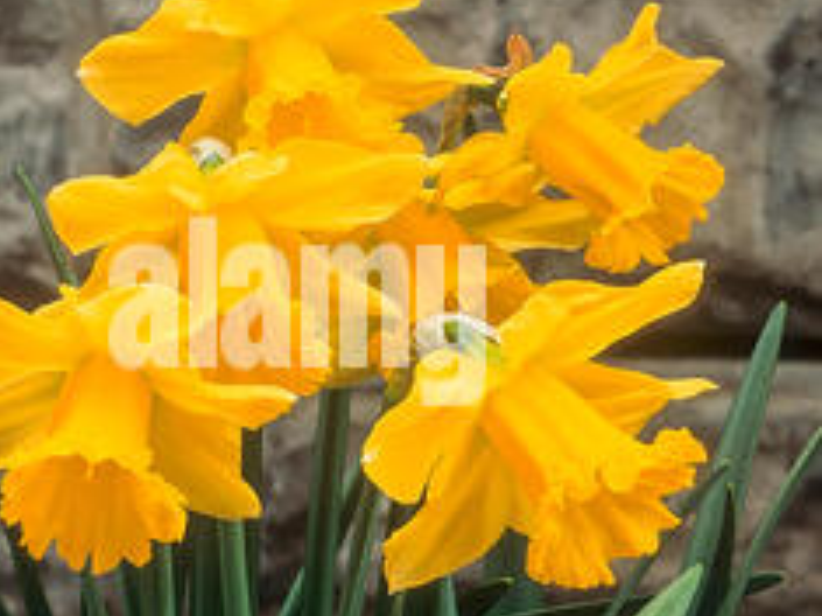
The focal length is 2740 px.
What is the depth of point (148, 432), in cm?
53.8
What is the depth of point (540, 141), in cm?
57.8
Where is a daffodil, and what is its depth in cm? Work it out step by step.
Location: (285, 43)
Edges: (82, 78), (480, 75)
Apparent span = sqrt((480 - 82)^2 + (78 - 75)^2) = 398 px
True span ≈ 8.5 cm
Depth = focal length * true span / apparent span = 2740 * 8.5 / 398 = 58.5 cm
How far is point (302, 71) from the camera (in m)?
0.575
